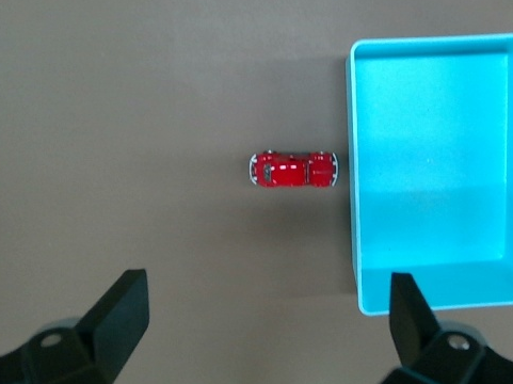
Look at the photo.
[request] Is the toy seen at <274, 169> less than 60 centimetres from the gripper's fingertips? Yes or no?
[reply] Yes.
